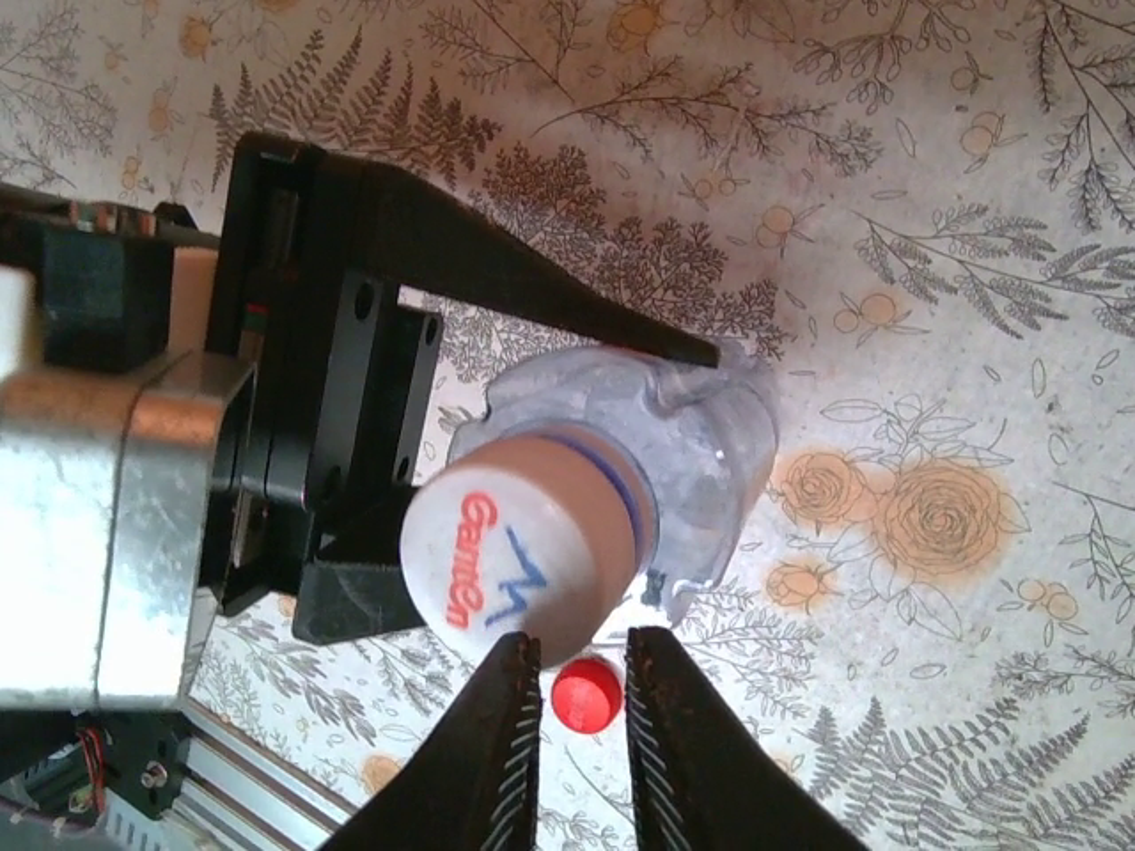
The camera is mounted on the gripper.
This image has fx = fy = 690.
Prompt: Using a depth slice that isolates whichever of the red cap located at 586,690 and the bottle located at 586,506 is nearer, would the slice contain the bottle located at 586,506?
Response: yes

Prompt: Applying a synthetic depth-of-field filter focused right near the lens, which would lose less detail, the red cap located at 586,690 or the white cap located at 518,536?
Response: the white cap

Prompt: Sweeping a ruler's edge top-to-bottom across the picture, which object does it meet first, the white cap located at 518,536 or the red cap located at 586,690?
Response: the white cap

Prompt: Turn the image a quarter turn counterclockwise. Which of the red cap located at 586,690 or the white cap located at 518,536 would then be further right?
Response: the red cap

